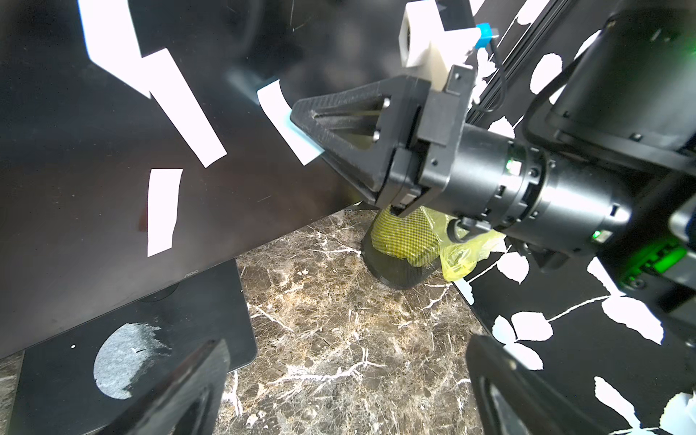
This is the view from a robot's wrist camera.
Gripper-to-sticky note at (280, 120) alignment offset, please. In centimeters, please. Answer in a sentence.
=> The alignment correction needed for the sticky note at (280, 120) in the gripper frame is 4.9 cm left and 6.1 cm up.
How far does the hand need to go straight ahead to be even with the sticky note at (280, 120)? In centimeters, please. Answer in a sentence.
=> Along where the gripper points, the separation between its tips and the sticky note at (280, 120) is 14.0 cm.
